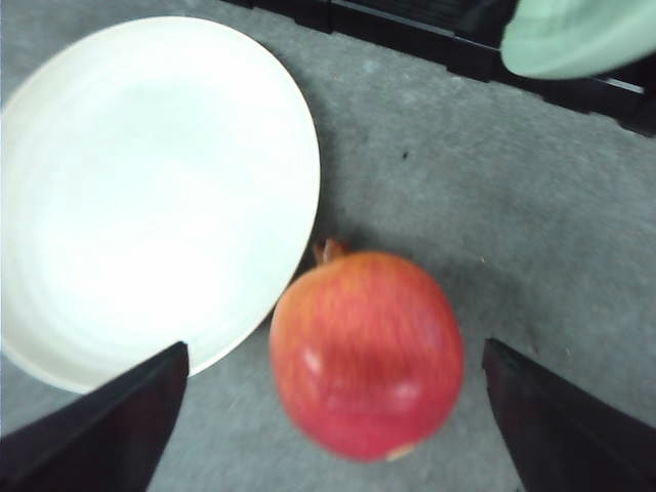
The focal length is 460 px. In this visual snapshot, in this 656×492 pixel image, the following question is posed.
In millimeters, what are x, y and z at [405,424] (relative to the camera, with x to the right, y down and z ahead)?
(24, 63, 162)

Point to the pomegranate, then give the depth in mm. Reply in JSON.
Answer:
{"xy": [368, 354], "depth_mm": 156}

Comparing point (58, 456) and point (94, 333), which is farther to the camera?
point (94, 333)

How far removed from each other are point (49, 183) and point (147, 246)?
0.077 metres

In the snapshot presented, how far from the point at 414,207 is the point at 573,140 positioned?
0.083 meters

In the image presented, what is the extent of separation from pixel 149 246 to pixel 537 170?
0.681 ft

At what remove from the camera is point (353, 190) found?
0.245 meters

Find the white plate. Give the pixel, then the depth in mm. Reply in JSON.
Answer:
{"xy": [155, 185], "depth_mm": 264}

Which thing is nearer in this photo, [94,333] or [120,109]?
[94,333]

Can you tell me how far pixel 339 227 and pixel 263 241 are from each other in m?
0.041

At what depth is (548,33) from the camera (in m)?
0.188

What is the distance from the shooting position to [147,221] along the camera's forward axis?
10.23 inches

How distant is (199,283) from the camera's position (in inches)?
9.67

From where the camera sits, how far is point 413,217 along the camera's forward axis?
235mm

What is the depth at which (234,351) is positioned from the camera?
0.239 metres

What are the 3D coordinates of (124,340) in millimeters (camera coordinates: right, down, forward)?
(-111, 50, 243)

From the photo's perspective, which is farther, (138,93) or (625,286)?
(138,93)

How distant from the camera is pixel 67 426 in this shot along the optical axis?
81mm

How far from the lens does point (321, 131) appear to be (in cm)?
25.5
